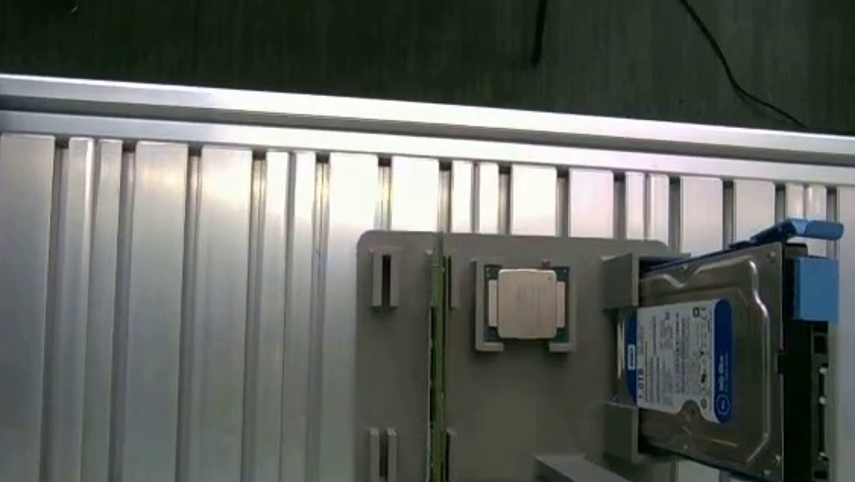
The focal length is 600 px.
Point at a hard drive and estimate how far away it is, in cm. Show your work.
Pixel: (723, 341)
Edge pixels: (720, 466), (730, 249)
Size in pixels = sqrt((730 - 720)^2 + (466 - 249)^2) = 217 px
Physical size ≈ 10.3 cm
Depth = focal length * physical size / size in pixels = 600 * 10.3 / 217 = 28.5 cm
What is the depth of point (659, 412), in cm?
33.3
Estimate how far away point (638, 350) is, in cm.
35.8
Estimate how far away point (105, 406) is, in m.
0.362
